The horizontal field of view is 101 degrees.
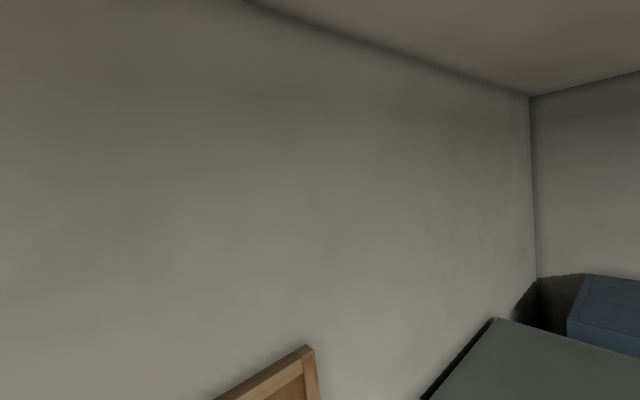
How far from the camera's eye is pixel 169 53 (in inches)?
10.63

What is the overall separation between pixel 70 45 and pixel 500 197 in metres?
1.04

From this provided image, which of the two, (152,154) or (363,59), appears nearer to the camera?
(152,154)

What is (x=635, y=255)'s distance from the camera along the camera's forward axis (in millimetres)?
921

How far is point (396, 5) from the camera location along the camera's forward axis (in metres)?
0.36

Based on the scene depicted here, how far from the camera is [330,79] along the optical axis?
40.7cm

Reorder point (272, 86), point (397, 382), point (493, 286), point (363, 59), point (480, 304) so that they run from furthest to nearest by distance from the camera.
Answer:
point (493, 286)
point (480, 304)
point (397, 382)
point (363, 59)
point (272, 86)

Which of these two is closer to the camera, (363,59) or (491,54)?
(363,59)

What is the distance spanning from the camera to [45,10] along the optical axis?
0.704 feet

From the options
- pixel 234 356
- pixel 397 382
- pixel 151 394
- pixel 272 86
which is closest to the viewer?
pixel 151 394

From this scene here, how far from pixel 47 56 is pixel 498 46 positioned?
696 mm

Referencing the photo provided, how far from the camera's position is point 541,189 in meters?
1.09

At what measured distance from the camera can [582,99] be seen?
965 millimetres

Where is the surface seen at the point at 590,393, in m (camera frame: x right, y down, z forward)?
(0.528, 0.378, 0.518)

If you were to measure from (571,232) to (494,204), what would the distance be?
1.615ft

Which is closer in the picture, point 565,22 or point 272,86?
point 272,86

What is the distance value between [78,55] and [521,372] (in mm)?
900

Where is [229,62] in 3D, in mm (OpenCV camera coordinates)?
(-105, -160, 309)

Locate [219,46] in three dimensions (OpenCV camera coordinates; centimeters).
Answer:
(-11.4, -17.5, 30.2)

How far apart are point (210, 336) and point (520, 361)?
70.8cm

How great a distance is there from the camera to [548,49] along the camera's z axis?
587 mm

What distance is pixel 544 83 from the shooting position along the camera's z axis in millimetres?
884

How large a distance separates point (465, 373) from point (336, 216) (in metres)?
0.51
